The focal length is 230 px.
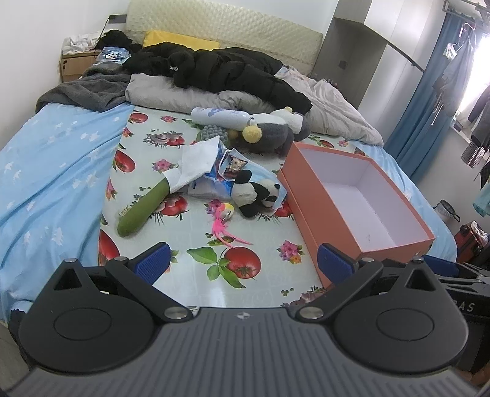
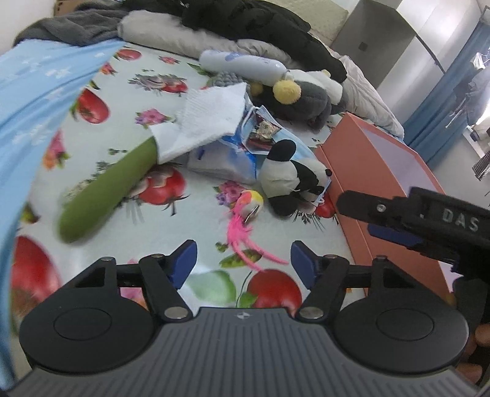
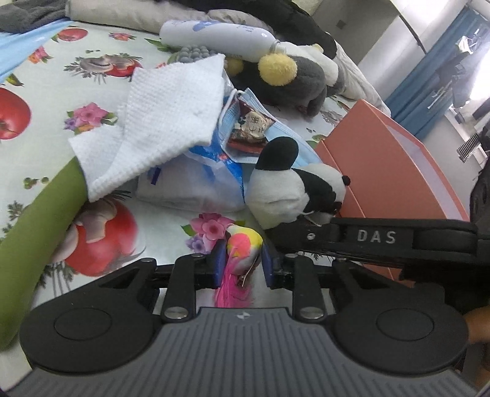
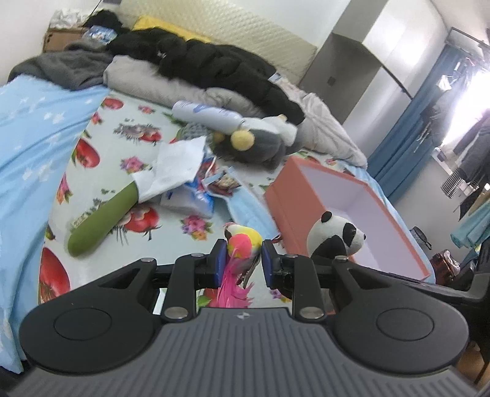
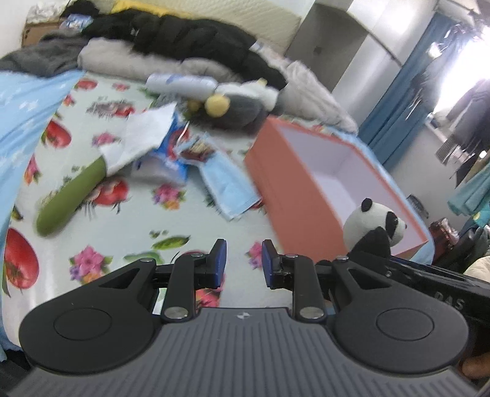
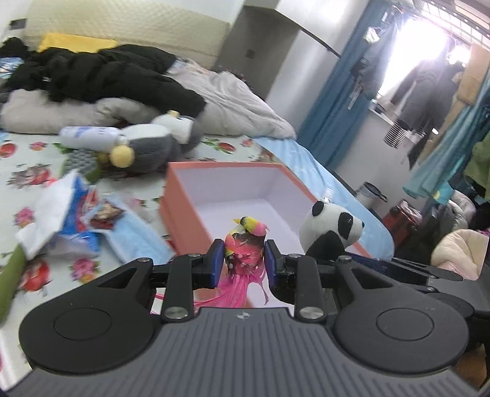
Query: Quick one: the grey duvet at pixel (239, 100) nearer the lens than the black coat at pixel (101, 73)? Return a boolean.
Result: false
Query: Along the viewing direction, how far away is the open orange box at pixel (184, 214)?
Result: 0.373 meters
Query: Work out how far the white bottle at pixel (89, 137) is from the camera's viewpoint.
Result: 0.432 meters
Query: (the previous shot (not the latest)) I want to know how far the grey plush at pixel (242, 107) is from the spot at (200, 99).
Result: 0.104 meters
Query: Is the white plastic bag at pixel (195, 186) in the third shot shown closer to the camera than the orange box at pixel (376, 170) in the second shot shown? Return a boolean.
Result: true
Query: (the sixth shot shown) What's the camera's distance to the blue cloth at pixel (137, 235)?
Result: 0.387 meters
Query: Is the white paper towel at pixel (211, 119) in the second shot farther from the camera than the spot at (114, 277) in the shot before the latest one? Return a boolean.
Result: true
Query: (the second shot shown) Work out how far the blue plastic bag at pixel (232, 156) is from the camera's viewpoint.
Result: 0.293 meters
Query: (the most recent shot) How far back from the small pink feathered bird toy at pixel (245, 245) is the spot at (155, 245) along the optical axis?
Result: 0.242 meters
